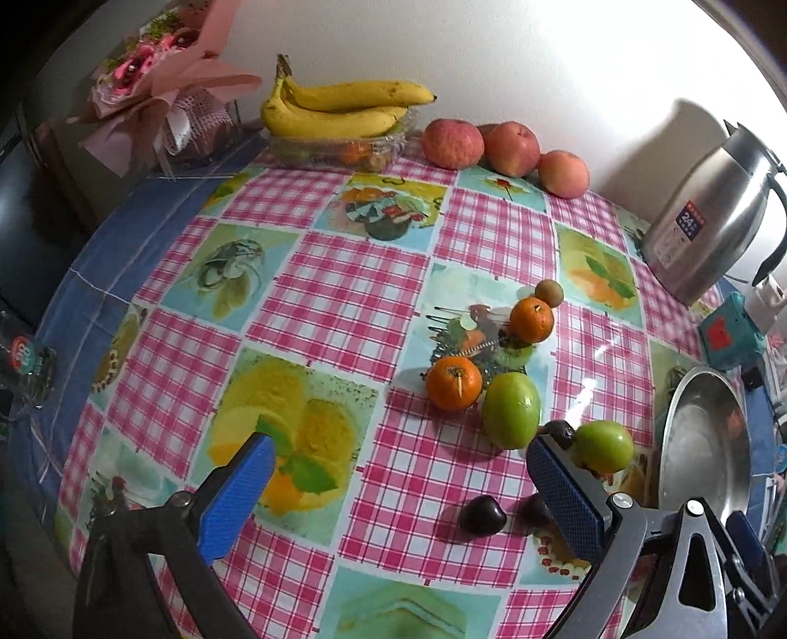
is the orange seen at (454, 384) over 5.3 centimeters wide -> No.
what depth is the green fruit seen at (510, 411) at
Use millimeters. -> ~172 millimeters.
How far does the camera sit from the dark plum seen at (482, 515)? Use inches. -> ~6.1 inches.
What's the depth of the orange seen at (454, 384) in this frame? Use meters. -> ~0.181 meters.
